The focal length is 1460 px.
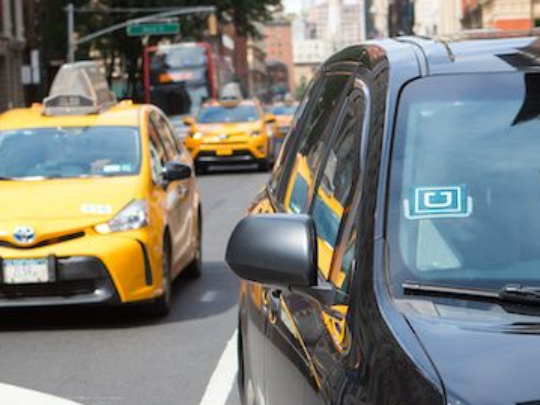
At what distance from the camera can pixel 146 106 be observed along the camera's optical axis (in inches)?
506

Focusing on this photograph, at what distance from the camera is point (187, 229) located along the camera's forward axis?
12.2 meters

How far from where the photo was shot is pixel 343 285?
3.34m

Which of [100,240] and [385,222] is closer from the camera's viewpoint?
[385,222]

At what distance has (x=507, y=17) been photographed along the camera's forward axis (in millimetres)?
51929

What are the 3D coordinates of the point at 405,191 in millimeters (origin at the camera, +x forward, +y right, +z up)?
(3386, 312, 24)

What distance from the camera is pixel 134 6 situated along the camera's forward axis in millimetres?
71572

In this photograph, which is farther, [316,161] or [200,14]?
[200,14]

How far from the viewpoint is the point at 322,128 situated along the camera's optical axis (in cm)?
450

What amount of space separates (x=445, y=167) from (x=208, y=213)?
58.9 feet

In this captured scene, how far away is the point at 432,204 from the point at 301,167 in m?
1.31

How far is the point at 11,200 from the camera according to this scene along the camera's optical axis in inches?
408

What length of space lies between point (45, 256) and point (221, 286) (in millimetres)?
2923

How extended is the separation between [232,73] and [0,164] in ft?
151

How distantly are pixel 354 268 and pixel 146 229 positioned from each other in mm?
7108

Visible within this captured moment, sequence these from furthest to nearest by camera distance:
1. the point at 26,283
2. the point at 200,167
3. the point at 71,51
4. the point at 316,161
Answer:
the point at 71,51 > the point at 200,167 > the point at 26,283 > the point at 316,161

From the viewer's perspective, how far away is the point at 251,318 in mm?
4685

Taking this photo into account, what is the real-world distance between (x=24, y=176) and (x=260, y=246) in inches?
309

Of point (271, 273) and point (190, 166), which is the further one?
point (190, 166)

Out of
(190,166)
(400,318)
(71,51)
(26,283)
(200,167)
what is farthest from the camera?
(71,51)

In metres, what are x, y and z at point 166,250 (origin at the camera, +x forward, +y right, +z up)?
(10.82, -0.77, -0.36)

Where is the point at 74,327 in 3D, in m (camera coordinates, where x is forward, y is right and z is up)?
(10.28, -1.39, -0.88)

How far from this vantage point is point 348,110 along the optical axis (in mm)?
4100
